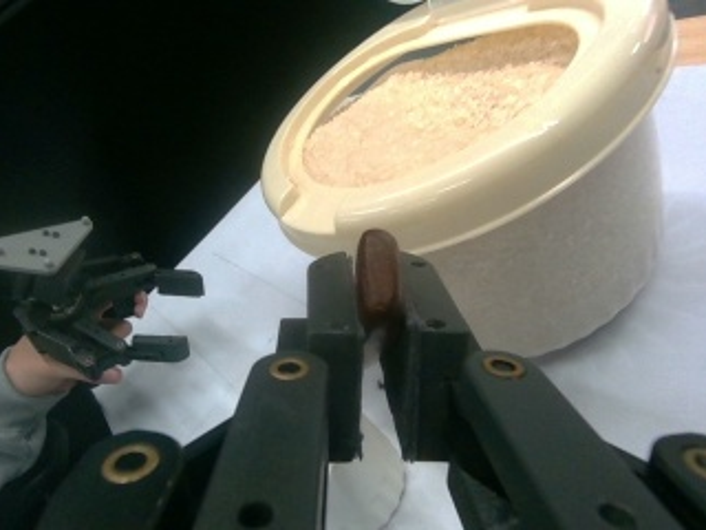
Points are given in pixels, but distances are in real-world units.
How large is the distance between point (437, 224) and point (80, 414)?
469 millimetres

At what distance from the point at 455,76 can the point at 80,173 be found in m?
1.033

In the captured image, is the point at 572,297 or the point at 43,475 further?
the point at 43,475

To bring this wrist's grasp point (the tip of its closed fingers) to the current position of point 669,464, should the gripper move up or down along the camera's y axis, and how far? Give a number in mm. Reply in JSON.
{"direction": "down", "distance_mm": 17}

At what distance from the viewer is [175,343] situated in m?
0.346

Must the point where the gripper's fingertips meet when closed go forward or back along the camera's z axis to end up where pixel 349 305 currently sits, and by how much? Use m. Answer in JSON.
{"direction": "back", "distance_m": 0.025}

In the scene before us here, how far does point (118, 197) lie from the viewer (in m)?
1.112

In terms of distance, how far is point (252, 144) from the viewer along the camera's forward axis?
4.231ft

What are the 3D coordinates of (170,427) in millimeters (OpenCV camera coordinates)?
(-157, 140, 402)

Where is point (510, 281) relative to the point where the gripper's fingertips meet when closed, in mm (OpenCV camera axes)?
(67, 1, 101)

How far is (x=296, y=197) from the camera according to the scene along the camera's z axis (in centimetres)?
23.0

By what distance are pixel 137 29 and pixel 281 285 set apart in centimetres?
90.4

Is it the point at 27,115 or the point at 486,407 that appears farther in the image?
the point at 27,115

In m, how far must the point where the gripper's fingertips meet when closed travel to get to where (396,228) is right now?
0.075

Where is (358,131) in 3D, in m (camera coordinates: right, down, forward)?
(0.003, -0.073, 0.262)

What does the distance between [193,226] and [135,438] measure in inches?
49.90

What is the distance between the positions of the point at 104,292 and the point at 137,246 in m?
0.867

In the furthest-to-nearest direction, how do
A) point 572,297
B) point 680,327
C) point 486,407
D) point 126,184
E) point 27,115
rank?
point 126,184 → point 27,115 → point 680,327 → point 572,297 → point 486,407

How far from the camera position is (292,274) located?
0.459 metres

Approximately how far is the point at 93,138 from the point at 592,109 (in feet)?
3.700

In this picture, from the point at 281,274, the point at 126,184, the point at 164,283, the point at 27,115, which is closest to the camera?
the point at 164,283

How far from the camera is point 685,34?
432 millimetres

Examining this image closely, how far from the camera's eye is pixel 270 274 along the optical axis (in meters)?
0.478

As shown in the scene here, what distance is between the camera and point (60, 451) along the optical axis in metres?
0.445

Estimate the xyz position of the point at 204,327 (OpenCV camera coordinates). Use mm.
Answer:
(-151, 64, 478)

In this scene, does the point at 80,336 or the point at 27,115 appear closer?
the point at 80,336

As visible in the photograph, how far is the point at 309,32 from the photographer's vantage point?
4.286ft
